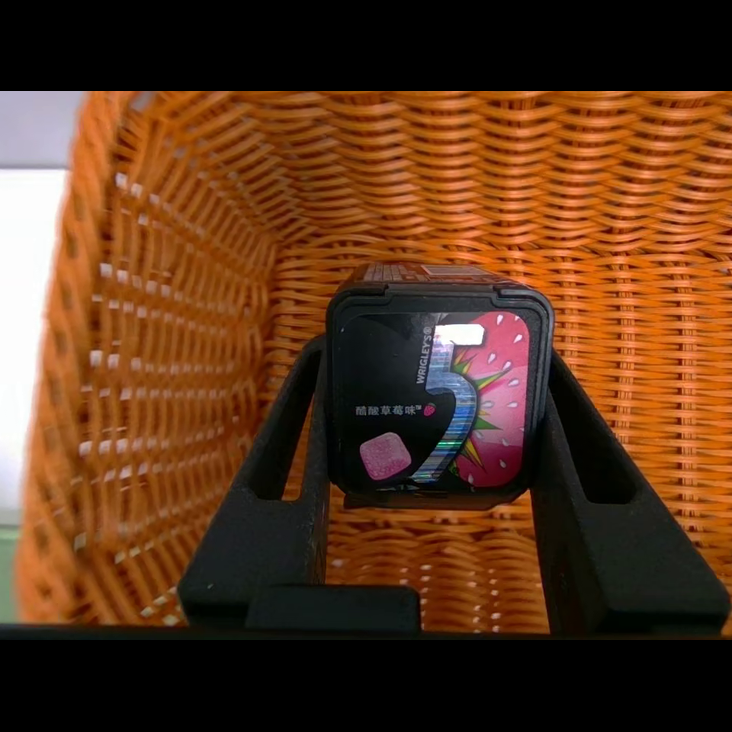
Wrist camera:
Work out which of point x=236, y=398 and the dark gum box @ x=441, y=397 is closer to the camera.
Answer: The closer one is the dark gum box @ x=441, y=397.
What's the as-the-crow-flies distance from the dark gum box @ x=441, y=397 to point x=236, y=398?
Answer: About 12 cm.
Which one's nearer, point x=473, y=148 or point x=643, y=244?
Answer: point x=473, y=148
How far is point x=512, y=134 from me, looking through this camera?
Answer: I'd estimate 16 cm.
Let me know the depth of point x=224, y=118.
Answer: Roughly 16 cm.
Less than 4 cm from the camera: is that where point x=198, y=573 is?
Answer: No
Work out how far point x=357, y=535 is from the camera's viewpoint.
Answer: 19 cm or so.
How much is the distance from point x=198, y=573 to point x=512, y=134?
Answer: Just about 15 cm.
